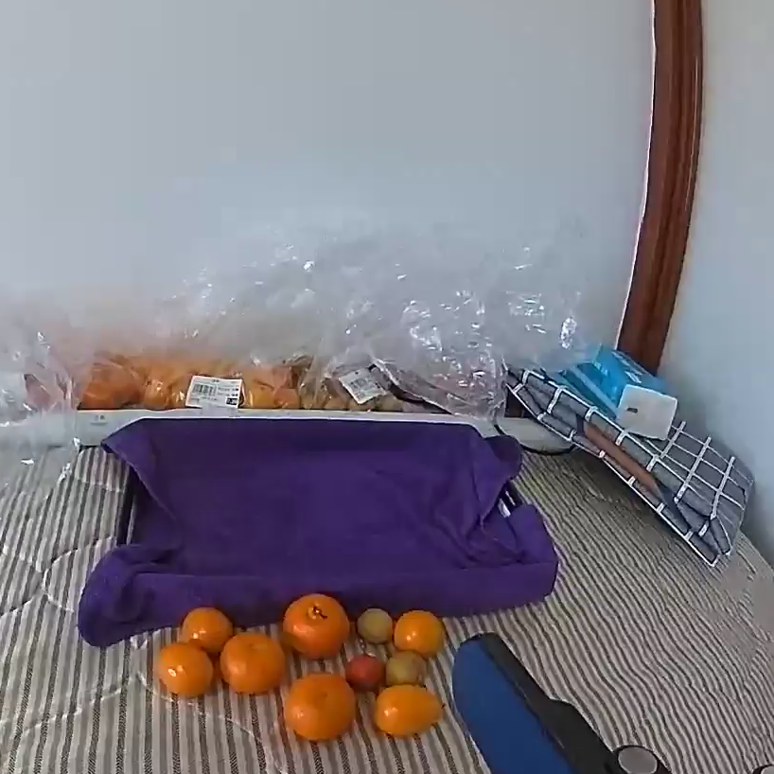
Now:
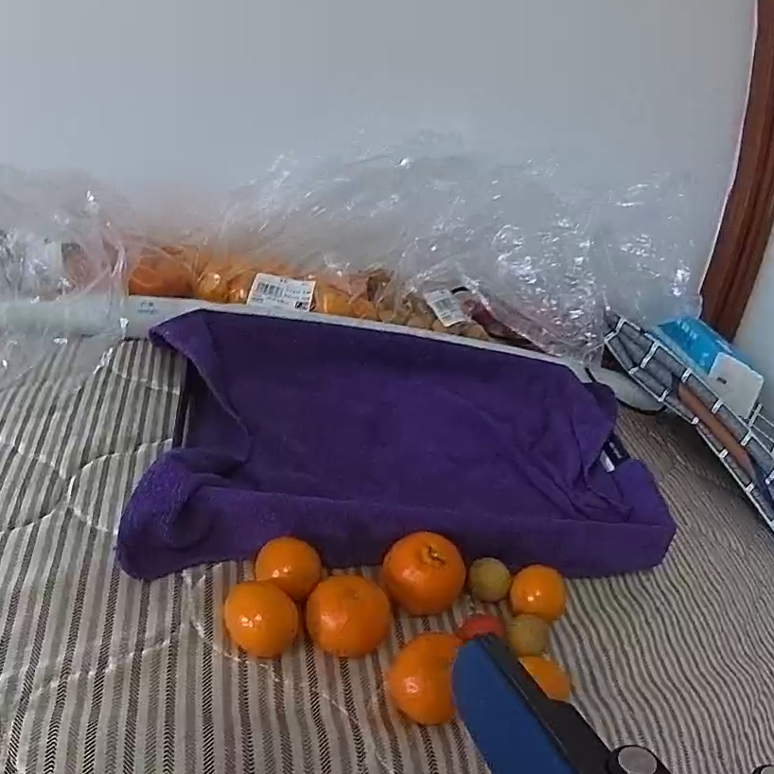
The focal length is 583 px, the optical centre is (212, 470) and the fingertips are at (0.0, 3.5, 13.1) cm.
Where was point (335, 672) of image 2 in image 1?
[245, 705]
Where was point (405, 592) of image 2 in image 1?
[298, 642]
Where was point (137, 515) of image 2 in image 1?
[91, 598]
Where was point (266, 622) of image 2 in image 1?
[186, 672]
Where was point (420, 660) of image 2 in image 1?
[305, 693]
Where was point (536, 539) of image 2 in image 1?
[424, 588]
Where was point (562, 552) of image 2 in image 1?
[447, 596]
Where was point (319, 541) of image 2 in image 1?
[233, 609]
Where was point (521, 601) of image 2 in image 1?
[401, 641]
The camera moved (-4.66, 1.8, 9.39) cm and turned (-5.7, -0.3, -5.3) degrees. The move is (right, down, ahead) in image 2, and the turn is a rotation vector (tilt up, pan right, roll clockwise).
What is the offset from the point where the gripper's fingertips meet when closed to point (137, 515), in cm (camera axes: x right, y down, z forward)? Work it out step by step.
Same point in image 1: (91, 598)
Lens distortion: too large to triangulate
Depth by eye ≈ 27.8 cm
Right of the camera = (x - centre x) × depth / focal length = (137 - 212) × 27.8 / 583 = -3.6 cm
Down from the camera = (y - centre y) × depth / focal length = (515 - 470) × 27.8 / 583 = 2.1 cm
From the fingertips = (right, down, depth) - fingertips = (-3.6, 2.1, 27.8) - (0.0, 3.5, 13.1) = (-3.6, -1.4, 14.7) cm
Between the fingers? no
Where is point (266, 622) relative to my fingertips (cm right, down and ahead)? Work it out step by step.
Same point in image 1: (186, 672)
Lens distortion: small
With the camera's turn undone = (186, 672) rotated by (5.7, 0.3, 5.3) degrees = (174, 606)
Parallax in x = 174 - 266 = -92 px
Pixels from centre = 174 - 212 = -38 px
Depth = (focal length × move right - pixels from centre × move ahead) / parallax = (583 × (-4.66) - (-38) × 9.39) / (-92) = (-2716.78 - (-356.82)) / (-92) = -2359.96 / (-92) = 25.7 cm
Right of the camera ≈ 2.5 cm
Down from the camera ≈ 6.9 cm
From the fingertips = (right, down, depth) - fingertips = (2.5, 6.9, 25.7) - (0.0, 3.5, 13.1) = (2.5, 3.4, 12.6) cm
Between the fingers? no
